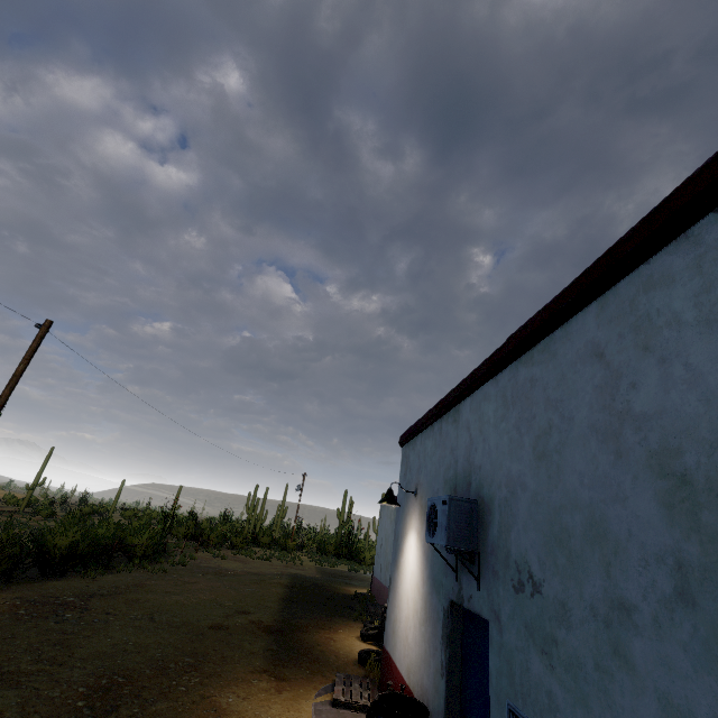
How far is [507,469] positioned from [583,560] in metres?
1.28

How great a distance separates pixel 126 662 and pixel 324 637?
499 cm

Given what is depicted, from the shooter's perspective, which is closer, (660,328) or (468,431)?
(660,328)

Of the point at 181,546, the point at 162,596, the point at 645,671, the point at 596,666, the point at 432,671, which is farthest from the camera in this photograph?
the point at 181,546

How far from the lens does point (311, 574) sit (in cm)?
2241

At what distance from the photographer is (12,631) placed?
7262 millimetres

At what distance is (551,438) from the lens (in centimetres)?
317

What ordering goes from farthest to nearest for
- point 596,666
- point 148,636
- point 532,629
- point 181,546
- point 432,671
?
point 181,546 > point 148,636 > point 432,671 > point 532,629 > point 596,666

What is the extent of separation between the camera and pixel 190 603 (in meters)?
11.1

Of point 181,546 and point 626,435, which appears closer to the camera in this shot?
point 626,435

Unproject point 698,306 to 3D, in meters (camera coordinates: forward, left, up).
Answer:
(2.06, -1.95, 0.30)

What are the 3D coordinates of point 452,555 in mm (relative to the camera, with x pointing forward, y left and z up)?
(4766, -1244, -2614)

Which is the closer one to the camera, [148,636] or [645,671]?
[645,671]

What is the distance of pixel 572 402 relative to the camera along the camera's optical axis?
2977mm

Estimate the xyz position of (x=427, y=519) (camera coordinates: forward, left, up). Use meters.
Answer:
(4.72, -0.91, -2.12)

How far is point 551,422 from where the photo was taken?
3.21 metres

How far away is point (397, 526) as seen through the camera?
7.95 m

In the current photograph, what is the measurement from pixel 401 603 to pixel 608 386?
5.99 metres

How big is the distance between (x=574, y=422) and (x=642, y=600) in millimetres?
1220

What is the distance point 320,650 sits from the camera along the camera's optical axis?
8766 mm

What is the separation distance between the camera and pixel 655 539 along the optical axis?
2.05 meters

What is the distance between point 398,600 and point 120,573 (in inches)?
541

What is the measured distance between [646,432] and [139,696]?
7.77 metres
